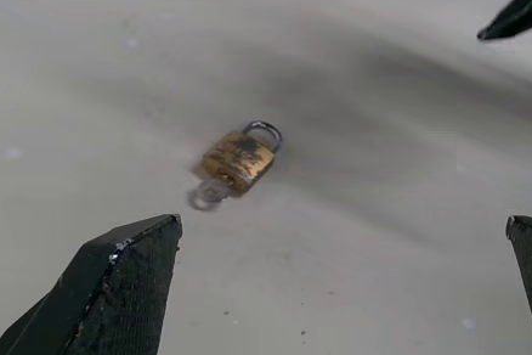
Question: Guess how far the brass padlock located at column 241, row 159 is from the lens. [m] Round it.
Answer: 0.20 meters

